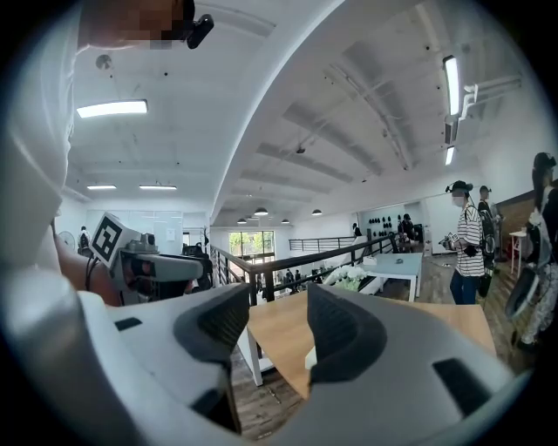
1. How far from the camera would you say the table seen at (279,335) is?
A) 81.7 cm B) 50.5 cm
B
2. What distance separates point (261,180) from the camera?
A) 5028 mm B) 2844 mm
A
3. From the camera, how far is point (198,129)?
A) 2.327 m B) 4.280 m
A
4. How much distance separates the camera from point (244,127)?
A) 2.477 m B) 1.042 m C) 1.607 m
B
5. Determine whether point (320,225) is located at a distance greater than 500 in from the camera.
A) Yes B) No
B
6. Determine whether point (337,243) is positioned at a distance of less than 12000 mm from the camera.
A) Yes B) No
A
